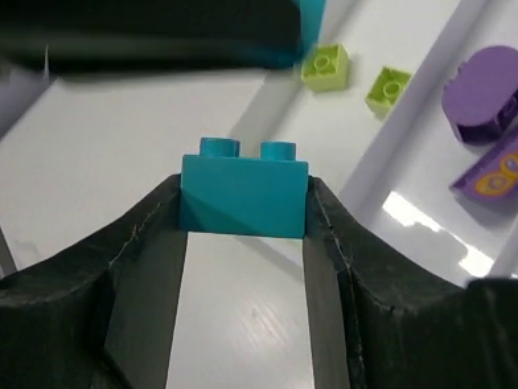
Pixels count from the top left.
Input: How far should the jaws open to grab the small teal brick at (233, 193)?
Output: around 20 millimeters
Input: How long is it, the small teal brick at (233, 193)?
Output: around 32 millimeters
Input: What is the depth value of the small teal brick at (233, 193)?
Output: around 133 millimeters
